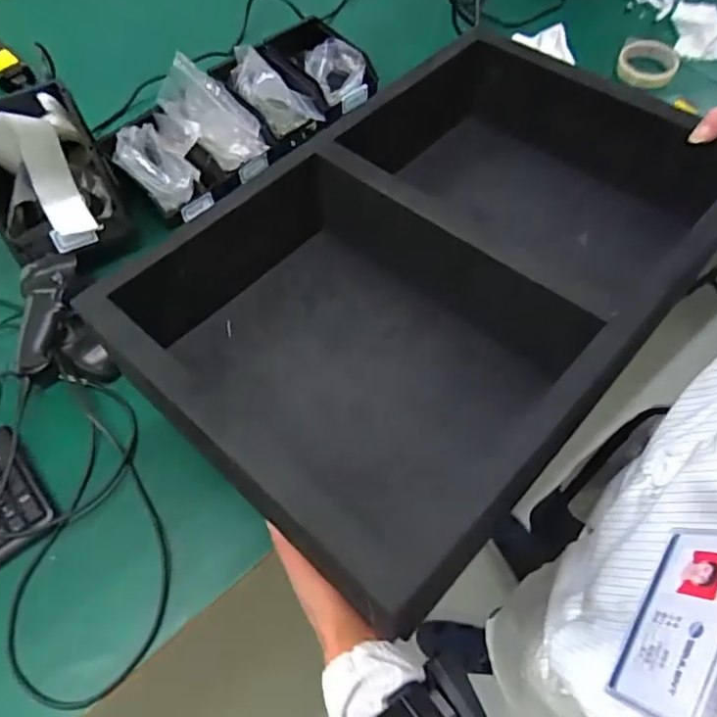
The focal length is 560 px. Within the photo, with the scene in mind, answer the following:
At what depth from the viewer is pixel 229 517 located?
595 millimetres

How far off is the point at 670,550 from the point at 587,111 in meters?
0.478

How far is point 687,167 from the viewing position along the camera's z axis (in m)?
0.607

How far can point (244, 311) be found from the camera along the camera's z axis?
58.3 cm

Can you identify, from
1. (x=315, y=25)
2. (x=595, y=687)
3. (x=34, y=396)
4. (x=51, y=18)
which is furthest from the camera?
(x=51, y=18)

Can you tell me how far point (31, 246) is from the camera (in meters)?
0.732

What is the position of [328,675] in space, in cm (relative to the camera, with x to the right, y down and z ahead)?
(-2.2, 23.5, 40.9)

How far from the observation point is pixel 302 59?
36.91 inches

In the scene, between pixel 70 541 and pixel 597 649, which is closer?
pixel 597 649

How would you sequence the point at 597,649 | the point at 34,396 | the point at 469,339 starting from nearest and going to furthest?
the point at 597,649 < the point at 469,339 < the point at 34,396

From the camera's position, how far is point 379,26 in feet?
3.947

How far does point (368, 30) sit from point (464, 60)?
0.705 meters

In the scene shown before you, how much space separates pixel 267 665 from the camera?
0.882 metres

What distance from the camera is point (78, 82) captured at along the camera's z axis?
150.4 cm

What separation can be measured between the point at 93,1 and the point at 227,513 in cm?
132.9

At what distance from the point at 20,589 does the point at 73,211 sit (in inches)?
18.15

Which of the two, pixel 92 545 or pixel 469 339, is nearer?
pixel 469 339

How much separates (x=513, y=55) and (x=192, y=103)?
0.464 meters

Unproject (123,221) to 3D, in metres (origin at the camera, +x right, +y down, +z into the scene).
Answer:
(-0.323, -0.188, 0.776)

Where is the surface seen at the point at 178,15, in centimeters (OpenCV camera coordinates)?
(-43.8, -83.6, 138.5)

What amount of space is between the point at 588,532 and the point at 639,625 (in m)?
0.234

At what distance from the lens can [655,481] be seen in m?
0.358
